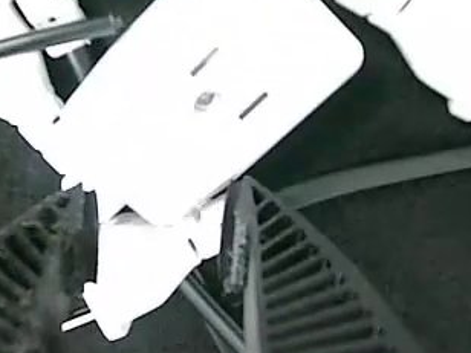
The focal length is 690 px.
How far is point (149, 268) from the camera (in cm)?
12.9
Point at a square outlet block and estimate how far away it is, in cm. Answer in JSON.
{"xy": [205, 87], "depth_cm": 11.3}
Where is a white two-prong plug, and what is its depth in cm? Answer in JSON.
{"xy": [127, 284], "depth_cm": 13.0}
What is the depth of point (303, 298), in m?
0.098
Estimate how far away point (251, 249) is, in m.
0.110
